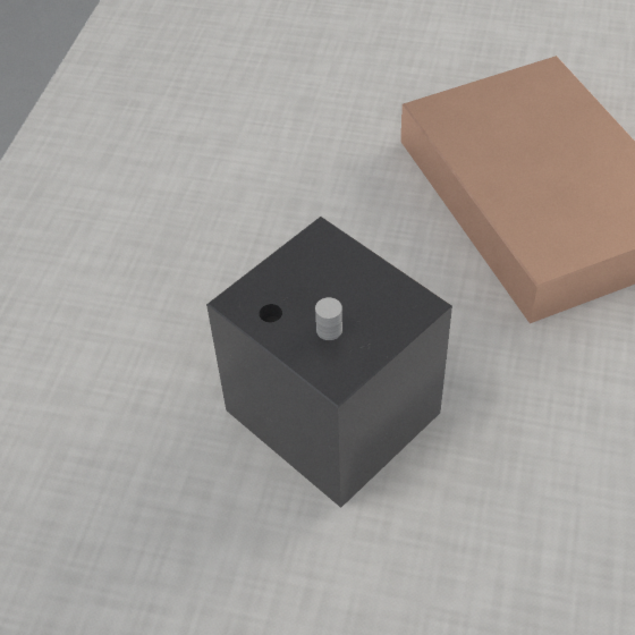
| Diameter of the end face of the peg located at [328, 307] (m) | 0.009m |
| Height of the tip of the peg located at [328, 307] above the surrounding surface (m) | 0.012m |
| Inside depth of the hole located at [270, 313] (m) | 0.007m |
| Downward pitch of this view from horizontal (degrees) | 52° |
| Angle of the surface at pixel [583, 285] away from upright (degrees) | 0° |
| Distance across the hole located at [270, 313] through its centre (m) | 0.008m |
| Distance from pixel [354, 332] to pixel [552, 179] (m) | 0.151m |
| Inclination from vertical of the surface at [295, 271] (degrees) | 90° |
